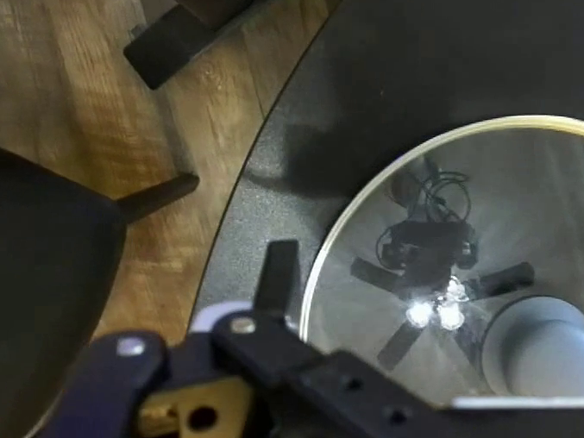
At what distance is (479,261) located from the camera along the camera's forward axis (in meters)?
0.374

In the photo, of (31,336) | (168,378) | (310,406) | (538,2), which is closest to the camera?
(310,406)

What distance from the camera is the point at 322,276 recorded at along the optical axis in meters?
0.381

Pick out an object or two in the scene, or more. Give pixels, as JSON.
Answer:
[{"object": "glass lid", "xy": [533, 236]}]

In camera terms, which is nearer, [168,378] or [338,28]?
[168,378]

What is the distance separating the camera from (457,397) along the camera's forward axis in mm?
385

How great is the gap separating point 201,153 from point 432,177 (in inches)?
34.23

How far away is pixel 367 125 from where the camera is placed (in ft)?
1.213

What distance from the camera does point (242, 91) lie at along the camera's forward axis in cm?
116.3

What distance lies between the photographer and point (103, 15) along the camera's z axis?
1.166 m

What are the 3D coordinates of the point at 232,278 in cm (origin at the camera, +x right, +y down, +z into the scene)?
(-3.5, 3.6, 38.8)

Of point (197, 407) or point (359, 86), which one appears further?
point (359, 86)

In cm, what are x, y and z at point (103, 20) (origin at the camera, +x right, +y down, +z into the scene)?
(-33.4, -35.8, 116.8)

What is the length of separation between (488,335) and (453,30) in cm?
18.1

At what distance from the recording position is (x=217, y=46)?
114.8 cm

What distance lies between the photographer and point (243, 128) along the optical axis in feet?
3.868

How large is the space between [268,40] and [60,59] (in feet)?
1.242

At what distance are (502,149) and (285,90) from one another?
13.2cm
